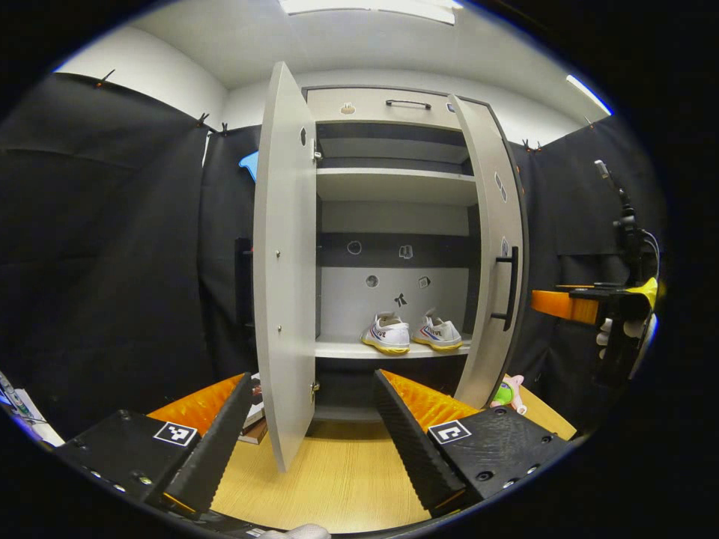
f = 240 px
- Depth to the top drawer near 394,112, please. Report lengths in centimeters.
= 44.6
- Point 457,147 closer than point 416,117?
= no
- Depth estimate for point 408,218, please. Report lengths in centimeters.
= 73.4
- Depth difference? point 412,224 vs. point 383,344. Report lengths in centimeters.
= 25.2
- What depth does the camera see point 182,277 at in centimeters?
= 76.2
